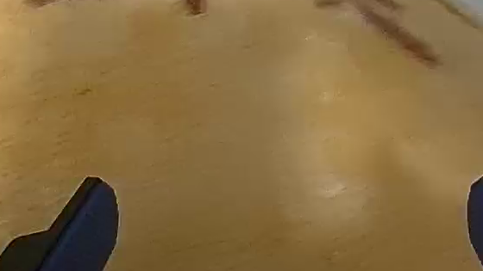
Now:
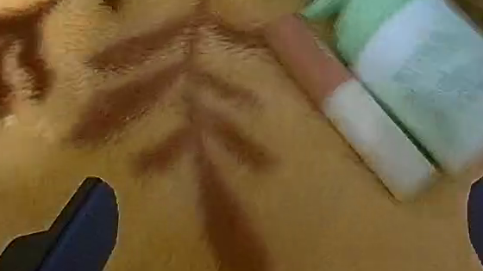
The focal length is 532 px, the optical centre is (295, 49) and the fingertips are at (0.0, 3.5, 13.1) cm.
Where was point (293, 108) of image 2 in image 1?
out of view
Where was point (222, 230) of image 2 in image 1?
[392, 32]
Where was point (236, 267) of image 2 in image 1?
[410, 46]
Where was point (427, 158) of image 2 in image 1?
out of view
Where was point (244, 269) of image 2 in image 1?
[414, 48]
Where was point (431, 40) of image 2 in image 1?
out of view
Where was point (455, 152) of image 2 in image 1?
out of view
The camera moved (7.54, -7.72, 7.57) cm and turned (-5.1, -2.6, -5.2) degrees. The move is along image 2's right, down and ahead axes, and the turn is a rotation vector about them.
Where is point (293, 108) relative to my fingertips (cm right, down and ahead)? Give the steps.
Match in image 1: out of view, so can't triangulate
Depth by eye ≈ 19.8 cm
Right of the camera = (x − centre x) × depth ÷ focal length = (293 − 295) × 19.8 ÷ 532 = -0.1 cm
Down from the camera = (y − centre y) × depth ÷ focal length = (108 − 49) × 19.8 ÷ 532 = 2.2 cm
From the fingertips = (right, down, depth) − fingertips = (-0.1, 2.2, 19.8) − (0.0, 3.5, 13.1) = (-0.1, -1.3, 6.7) cm
Between the fingers? no
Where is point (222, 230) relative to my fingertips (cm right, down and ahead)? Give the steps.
Match in image 1: (392, 32)
Lens distortion: small
Without the rotation = (392, 32) rotated by (5.1, 2.6, 5.2) degrees = (421, -6)
Shift in y = -6 − 230 = -236 px
Pixels from centre = -6 − 49 = -55 px
Depth = (focal length × move down − pixels from centre × move ahead) ÷ shift = (532 × (-7.72) − (-55) × 7.57) ÷ (-236) = (-4107.04 − (-416.35)) ÷ (-236) = -3690.69 ÷ (-236) = 15.6 cm
Right of the camera ≈ -2.2 cm
Down from the camera ≈ 5.6 cm
From the fingertips = (right, down, depth) − fingertips = (-2.2, 5.6, 15.6) − (0.0, 3.5, 13.1) = (-2.2, 2.1, 2.5) cm
Between the fingers? no
